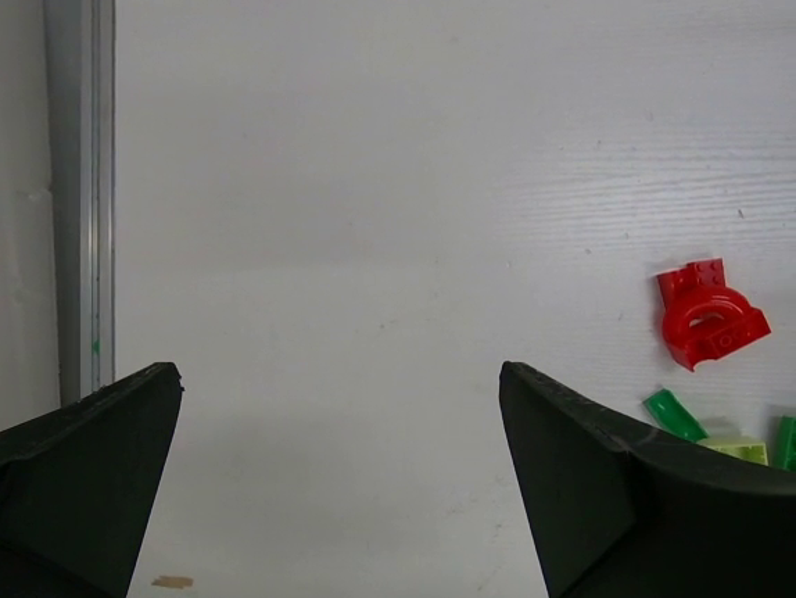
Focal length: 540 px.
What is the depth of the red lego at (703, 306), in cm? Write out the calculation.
Physical size: about 5.4 cm
Edge pixels: (685, 267), (726, 353)
Apparent size = sqrt((726 - 685)^2 + (353 - 267)^2) = 95 px
Depth = focal length * physical size / apparent size = 540 * 5.4 / 95 = 30.7 cm
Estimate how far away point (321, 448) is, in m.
0.368
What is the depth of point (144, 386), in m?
0.129
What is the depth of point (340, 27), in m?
0.367
